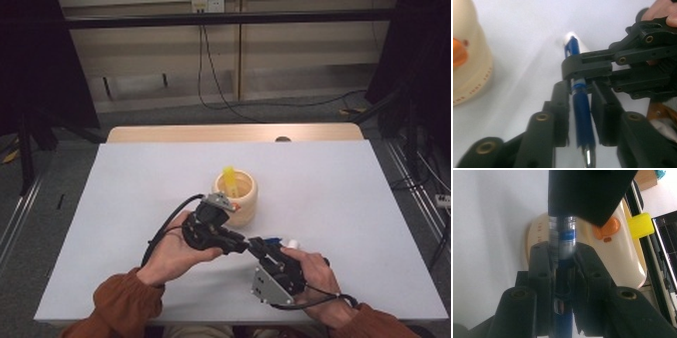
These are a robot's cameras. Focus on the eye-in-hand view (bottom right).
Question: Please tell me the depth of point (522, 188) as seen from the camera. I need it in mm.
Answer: about 245 mm

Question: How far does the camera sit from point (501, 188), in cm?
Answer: about 20.7 cm

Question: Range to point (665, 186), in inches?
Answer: about 148.7 in

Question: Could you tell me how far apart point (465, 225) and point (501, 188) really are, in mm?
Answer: about 71 mm

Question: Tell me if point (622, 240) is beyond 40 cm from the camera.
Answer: nope

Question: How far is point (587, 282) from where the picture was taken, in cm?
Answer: about 7.4 cm

